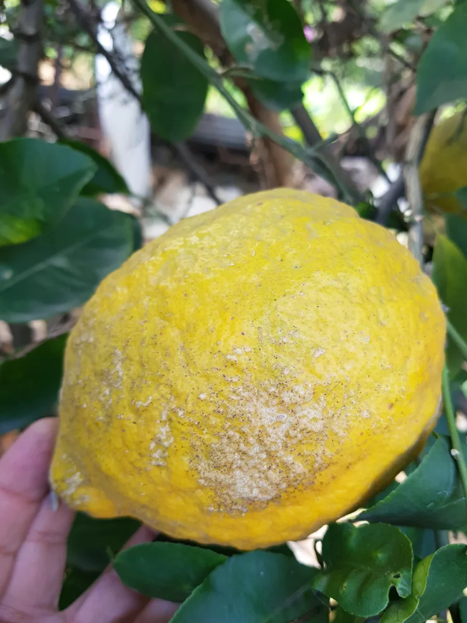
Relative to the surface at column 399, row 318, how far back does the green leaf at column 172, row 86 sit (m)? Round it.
0.14 metres
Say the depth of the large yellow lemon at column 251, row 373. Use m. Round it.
0.23 metres
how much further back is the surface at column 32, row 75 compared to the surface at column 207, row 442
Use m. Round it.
0.13 metres
